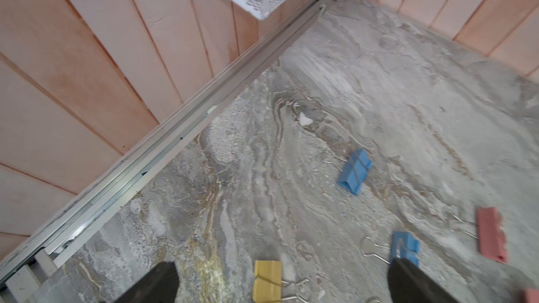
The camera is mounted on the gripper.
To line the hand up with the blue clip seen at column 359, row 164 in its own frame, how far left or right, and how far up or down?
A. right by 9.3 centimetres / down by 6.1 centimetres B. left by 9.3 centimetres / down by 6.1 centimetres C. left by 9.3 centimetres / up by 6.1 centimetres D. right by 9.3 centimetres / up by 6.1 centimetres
A.

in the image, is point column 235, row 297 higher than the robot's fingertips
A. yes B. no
B.

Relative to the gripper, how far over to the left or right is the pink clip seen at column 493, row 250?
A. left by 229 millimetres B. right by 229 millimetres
B.

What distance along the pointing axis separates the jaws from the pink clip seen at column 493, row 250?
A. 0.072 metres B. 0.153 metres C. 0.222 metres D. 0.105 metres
D.

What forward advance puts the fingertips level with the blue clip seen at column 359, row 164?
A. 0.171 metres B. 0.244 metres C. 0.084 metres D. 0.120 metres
A.

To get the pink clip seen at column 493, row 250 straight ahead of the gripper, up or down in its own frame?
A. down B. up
A.

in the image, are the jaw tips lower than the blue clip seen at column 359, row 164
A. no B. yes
B.

